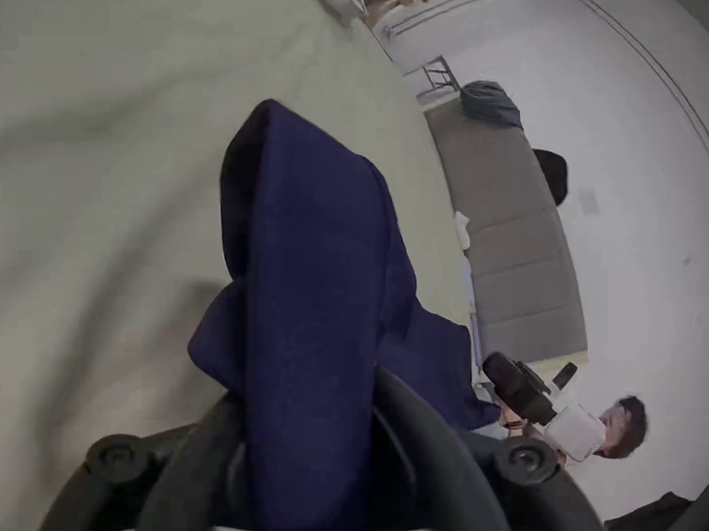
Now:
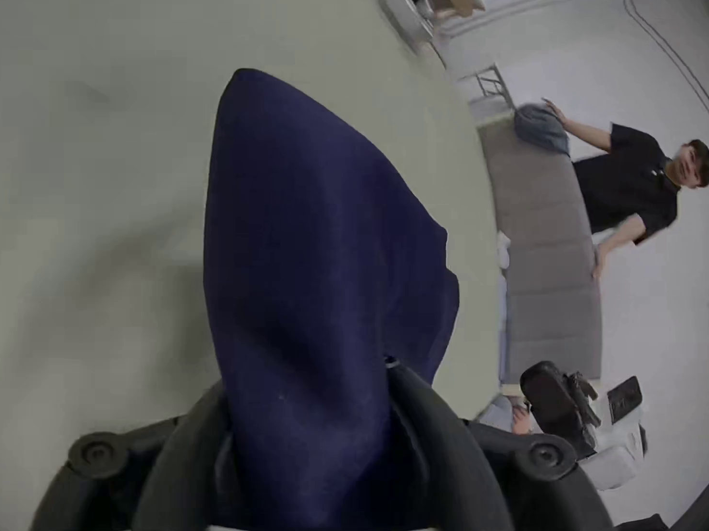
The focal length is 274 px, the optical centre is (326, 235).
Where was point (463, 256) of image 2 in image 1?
[414, 233]
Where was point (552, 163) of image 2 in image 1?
[505, 137]
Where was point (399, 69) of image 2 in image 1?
[322, 38]
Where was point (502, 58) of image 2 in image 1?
[449, 49]
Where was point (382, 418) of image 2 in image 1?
on the gripper
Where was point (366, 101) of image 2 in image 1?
[269, 57]
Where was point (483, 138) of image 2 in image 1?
[430, 122]
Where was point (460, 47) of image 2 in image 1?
[406, 43]
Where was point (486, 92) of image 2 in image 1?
[435, 84]
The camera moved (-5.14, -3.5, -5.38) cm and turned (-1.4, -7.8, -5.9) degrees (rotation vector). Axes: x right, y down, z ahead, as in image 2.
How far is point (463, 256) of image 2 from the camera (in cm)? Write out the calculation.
In image 1: (414, 233)
Lens distortion: too large to triangulate
Estimated depth ≈ 48.1 cm
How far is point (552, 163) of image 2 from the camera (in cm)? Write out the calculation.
In image 1: (505, 137)
Lens distortion: too large to triangulate
Estimated depth ≈ 82.3 cm
